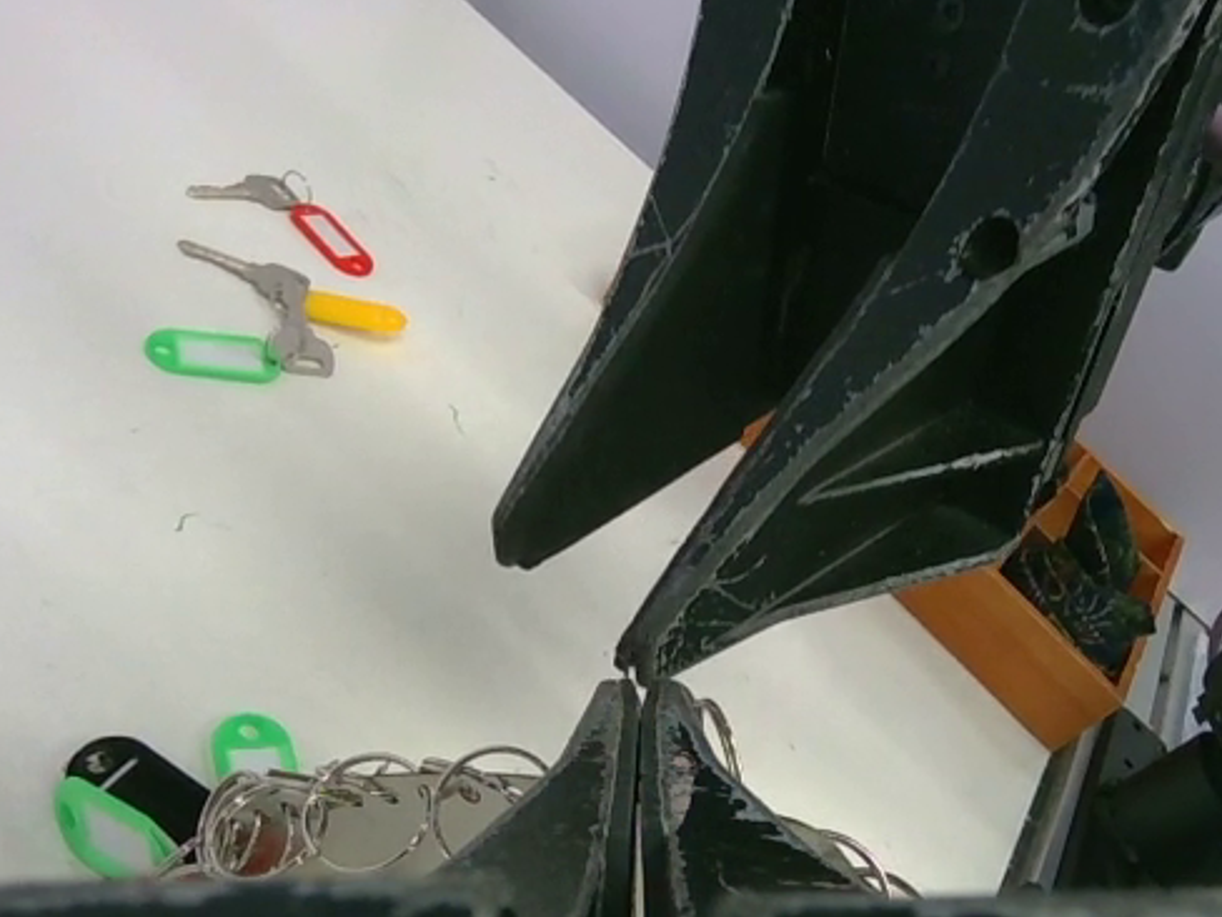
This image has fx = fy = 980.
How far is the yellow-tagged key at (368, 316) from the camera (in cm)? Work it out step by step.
Real span ≈ 4.1 cm
Edges: (307, 304), (405, 324)
Span in the image = √((405 - 307)² + (324 - 304)²) = 100 px
Distance = focal length × real span / span in the image = 980 × 4.1 / 100 = 40.2 cm
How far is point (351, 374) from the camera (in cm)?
40.6
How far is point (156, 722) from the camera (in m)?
0.271
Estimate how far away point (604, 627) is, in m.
0.389
